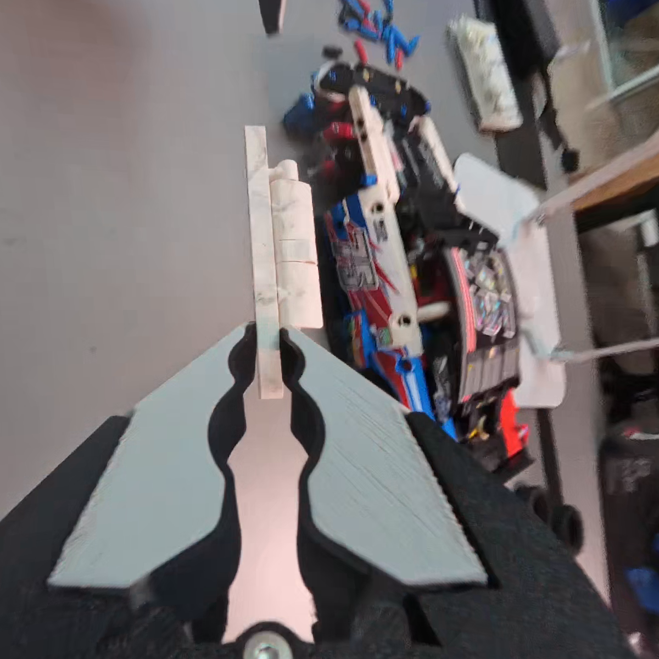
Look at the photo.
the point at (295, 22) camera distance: 0.316 metres.
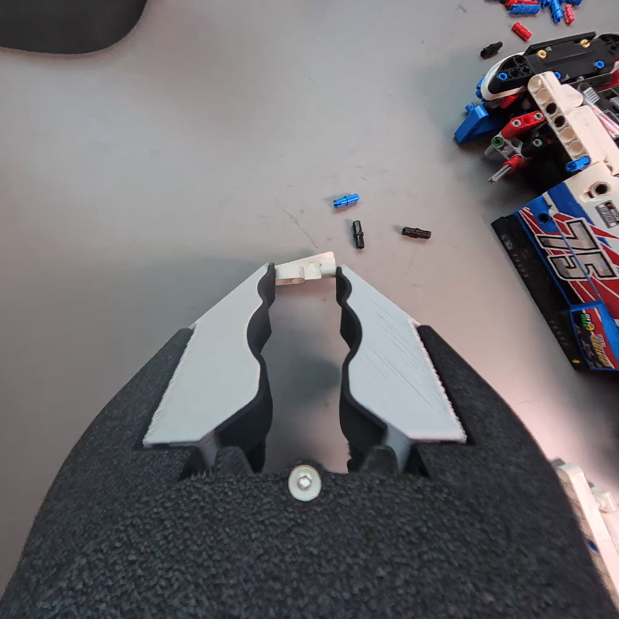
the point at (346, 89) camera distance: 0.187 metres.
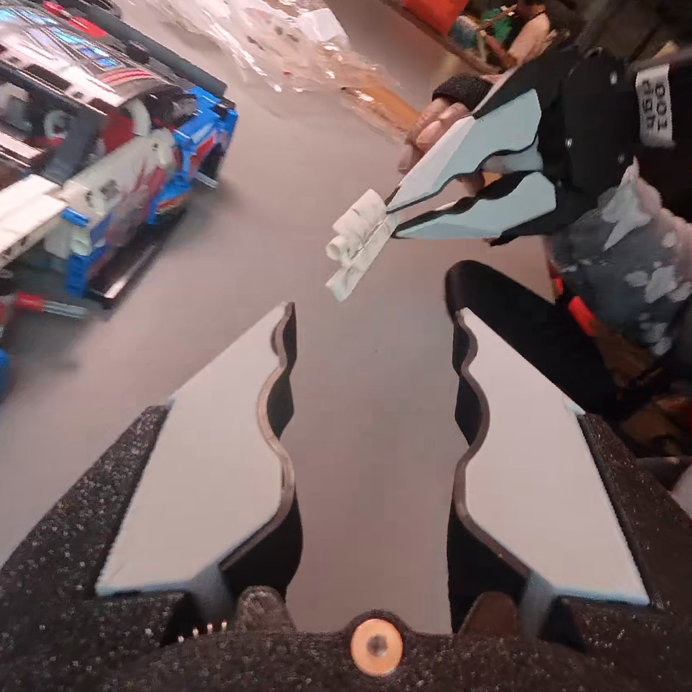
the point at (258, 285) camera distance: 0.277 metres.
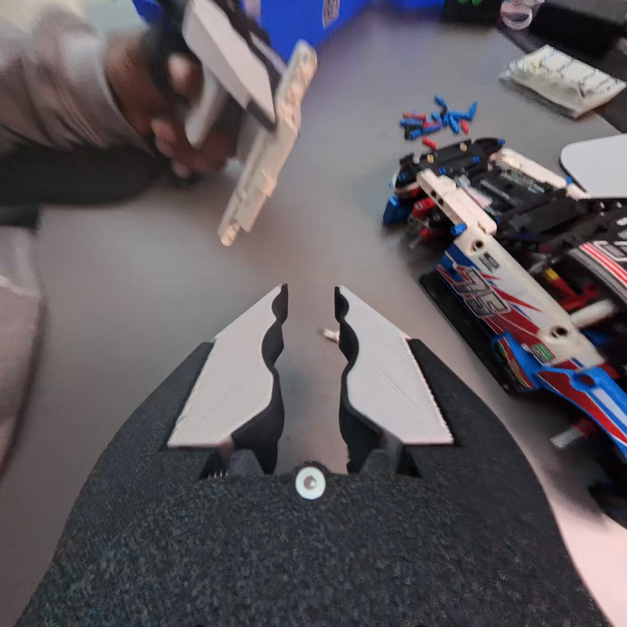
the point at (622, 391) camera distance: 0.123 metres.
